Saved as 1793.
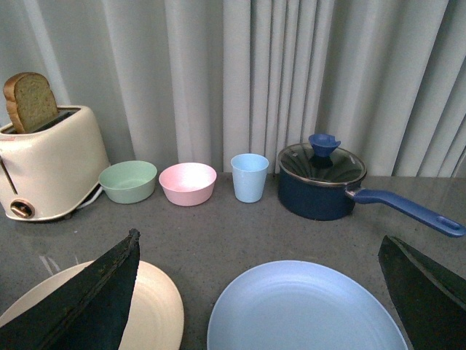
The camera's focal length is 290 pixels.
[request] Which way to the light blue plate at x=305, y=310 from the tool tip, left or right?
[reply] right
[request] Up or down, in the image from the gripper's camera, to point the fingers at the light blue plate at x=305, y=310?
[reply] down
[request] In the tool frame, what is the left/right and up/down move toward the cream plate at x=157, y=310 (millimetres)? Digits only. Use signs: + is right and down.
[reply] [-105, 257]
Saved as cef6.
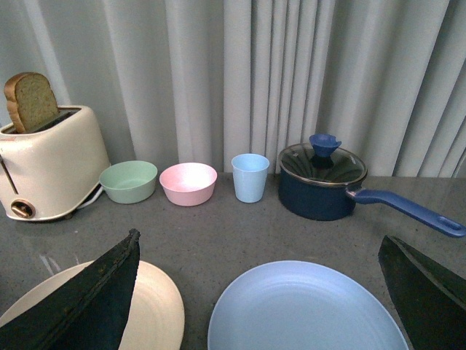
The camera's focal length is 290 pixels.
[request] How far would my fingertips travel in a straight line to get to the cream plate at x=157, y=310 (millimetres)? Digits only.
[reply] 319
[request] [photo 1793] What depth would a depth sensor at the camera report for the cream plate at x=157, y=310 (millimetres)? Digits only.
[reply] 365
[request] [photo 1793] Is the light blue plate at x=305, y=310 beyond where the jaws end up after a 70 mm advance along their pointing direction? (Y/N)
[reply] Y
